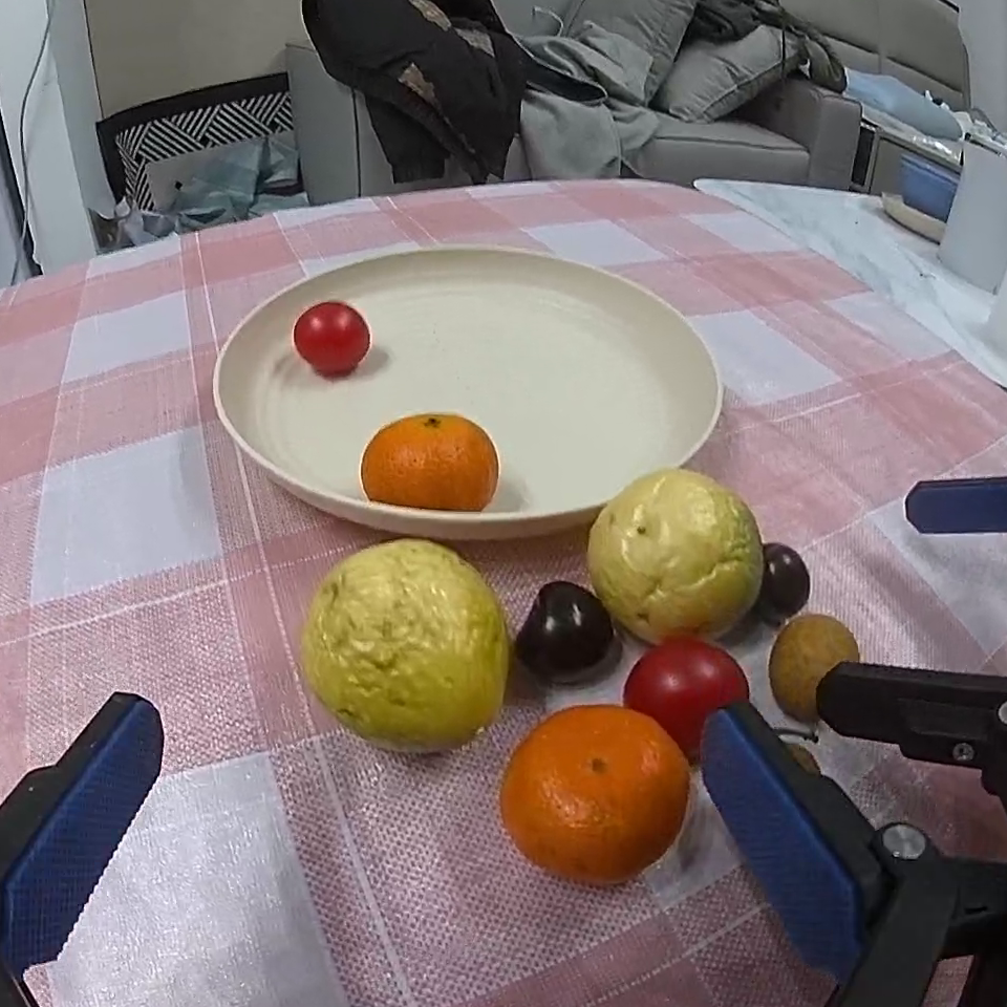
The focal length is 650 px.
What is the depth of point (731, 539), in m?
0.14
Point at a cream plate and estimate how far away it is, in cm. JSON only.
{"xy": [590, 383], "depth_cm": 26.5}
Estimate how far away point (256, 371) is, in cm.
25.8
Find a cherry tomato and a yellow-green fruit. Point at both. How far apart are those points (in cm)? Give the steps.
Cherry tomato: at (333, 336), depth ≈ 25.8 cm
Yellow-green fruit: at (403, 639), depth ≈ 12.9 cm
Difference across the image ≈ 10.4 cm
Depth difference = 25.8 − 12.9 = 12.9 cm
Distance = √(difference across the image² + depth difference²) = √(10.4² + 12.9²) = 16.6 cm
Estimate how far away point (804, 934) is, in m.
0.06
